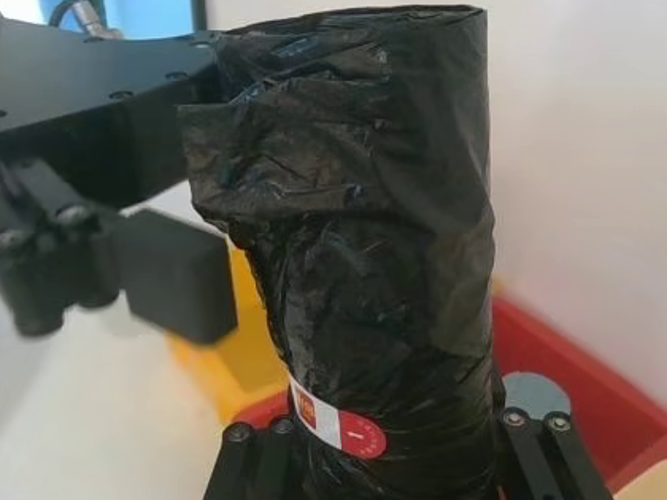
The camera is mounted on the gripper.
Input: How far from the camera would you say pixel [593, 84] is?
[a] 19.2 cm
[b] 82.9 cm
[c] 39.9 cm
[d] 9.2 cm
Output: c
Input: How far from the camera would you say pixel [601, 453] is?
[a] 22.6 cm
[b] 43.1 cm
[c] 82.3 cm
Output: b
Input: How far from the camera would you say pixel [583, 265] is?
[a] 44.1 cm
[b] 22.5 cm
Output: a
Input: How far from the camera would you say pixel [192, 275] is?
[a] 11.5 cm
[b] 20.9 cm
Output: a
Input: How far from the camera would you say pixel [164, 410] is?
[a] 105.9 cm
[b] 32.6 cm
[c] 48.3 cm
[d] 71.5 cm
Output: c
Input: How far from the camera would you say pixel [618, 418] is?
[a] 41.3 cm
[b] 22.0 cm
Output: a
